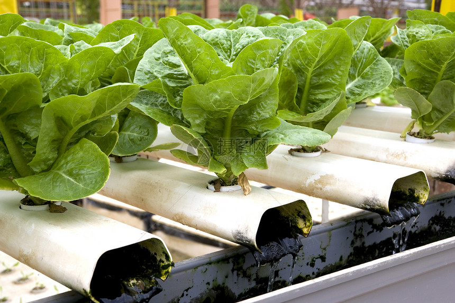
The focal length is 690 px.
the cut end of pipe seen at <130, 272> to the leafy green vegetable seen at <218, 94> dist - 23.2 centimetres
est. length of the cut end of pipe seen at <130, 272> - 10.8 centimetres
